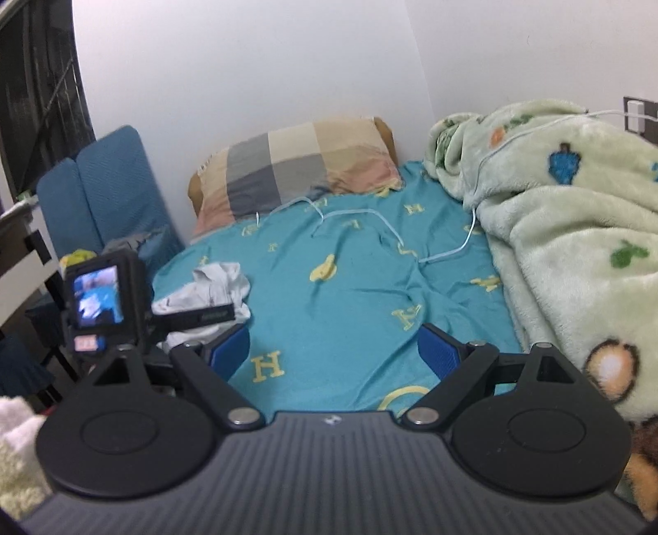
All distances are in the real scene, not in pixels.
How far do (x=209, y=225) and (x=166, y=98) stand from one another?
2.216ft

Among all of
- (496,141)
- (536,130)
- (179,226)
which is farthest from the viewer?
(179,226)

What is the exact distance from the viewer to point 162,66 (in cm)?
100.3

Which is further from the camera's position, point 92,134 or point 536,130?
point 92,134

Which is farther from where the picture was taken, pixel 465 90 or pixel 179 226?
pixel 179 226

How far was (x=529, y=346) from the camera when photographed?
0.902 feet

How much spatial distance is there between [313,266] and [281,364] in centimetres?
24.6

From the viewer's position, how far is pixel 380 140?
1073mm

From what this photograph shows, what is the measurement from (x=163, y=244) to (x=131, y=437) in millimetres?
1207

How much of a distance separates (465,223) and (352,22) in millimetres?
1077

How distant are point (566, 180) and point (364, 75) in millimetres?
1137

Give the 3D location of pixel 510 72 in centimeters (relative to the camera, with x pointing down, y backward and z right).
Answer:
(-55.2, -68.9, 53.1)

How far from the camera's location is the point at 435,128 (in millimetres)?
813

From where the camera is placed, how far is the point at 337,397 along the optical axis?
301 millimetres

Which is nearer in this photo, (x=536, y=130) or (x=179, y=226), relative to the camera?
(x=536, y=130)

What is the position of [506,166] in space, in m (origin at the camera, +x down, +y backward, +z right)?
(-0.128, -0.375, 0.246)

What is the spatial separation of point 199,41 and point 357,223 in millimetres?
1096

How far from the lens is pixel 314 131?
1059 mm

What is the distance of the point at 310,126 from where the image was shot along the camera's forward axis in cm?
107.1

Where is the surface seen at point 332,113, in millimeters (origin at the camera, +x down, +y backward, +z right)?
(-605, -1210, -9)

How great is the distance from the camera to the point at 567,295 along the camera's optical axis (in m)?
0.21

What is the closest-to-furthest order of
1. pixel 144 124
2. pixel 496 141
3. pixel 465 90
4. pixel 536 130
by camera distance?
pixel 536 130
pixel 496 141
pixel 465 90
pixel 144 124

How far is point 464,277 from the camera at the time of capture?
45.0cm
